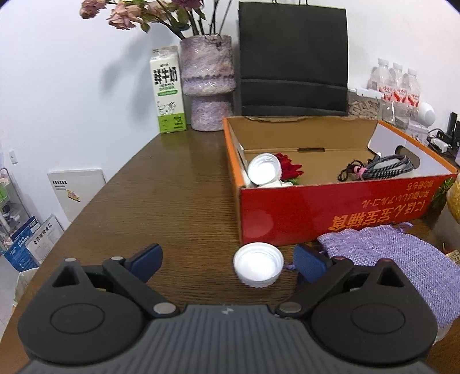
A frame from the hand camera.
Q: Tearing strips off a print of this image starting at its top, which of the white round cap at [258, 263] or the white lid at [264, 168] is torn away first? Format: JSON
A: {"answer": "the white lid"}
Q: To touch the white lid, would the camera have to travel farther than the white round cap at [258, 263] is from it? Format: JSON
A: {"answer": "yes"}
